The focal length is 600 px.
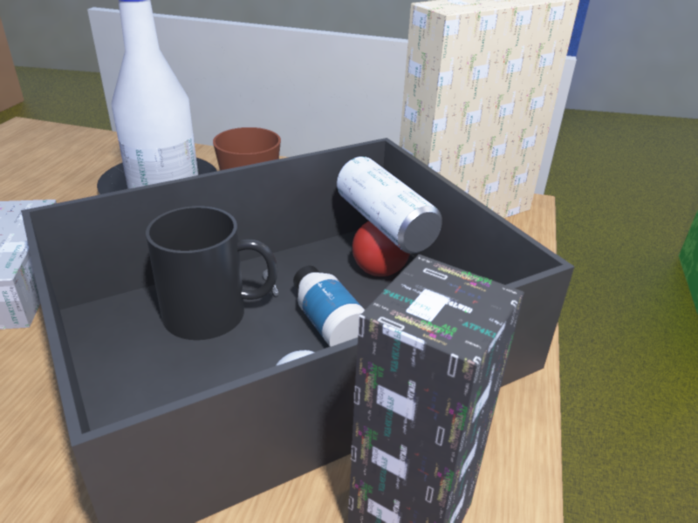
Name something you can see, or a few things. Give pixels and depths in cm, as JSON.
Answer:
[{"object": "mug", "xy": [201, 275], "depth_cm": 54.9}, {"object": "box", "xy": [427, 392], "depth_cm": 31.7}, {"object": "can", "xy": [389, 205], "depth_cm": 59.8}]

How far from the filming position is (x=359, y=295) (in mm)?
658

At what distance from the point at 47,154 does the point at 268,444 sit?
27.83 inches

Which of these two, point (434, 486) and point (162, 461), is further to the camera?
point (162, 461)

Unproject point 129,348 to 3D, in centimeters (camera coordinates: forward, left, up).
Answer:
(57.8, 21.1, -8.4)

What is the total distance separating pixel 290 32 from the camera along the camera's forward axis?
1.11 meters

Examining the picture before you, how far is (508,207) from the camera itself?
803 mm

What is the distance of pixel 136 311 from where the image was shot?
623mm

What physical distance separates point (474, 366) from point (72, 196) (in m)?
0.70

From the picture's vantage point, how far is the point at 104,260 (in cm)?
61.7

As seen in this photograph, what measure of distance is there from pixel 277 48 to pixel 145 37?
59.9cm

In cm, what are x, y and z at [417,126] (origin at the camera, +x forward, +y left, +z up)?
(68.0, -7.7, 15.2)

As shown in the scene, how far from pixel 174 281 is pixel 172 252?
0.106ft

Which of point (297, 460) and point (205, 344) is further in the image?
point (205, 344)

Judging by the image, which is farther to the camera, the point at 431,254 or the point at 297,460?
the point at 431,254

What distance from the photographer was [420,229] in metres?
0.59

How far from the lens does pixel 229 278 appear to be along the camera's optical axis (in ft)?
1.88

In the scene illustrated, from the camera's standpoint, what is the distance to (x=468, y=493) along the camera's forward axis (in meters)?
0.42
